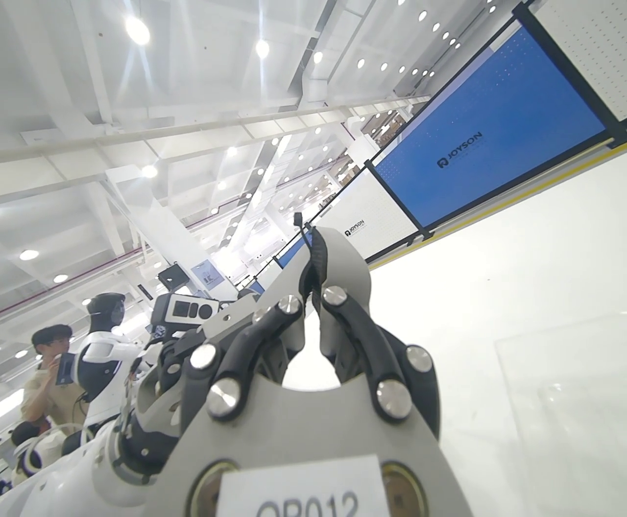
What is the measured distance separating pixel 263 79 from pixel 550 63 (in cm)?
738.2

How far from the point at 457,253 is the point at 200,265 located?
5.14 m

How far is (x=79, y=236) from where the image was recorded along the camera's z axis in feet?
19.72

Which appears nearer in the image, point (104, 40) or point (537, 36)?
point (537, 36)

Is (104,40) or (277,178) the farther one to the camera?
(277,178)

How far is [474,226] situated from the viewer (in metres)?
0.43

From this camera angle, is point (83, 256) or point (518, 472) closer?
point (518, 472)

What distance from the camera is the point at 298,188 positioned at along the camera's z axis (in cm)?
941.7

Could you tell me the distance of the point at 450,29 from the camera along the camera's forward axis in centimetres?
844.1

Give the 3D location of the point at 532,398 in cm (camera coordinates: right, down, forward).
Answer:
(15.4, 10.8, 15.8)

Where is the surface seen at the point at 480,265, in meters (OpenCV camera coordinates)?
(0.240, 0.025, 0.327)

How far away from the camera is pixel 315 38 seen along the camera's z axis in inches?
275.06

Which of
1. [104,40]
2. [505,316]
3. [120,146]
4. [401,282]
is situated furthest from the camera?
[120,146]

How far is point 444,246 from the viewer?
1.476 ft

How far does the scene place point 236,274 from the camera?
8.55 meters

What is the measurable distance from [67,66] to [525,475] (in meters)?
7.26

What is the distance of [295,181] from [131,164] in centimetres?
557.6

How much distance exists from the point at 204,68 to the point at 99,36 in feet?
6.82

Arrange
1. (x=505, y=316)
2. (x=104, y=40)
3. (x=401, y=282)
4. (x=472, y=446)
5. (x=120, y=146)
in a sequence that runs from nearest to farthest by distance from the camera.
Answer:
(x=472, y=446) < (x=505, y=316) < (x=401, y=282) < (x=104, y=40) < (x=120, y=146)

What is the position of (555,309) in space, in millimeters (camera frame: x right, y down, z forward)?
(216, 56, 201)

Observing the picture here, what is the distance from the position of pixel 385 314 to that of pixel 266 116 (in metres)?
8.62

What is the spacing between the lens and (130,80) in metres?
4.79

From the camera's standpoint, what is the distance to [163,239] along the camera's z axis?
193.16 inches
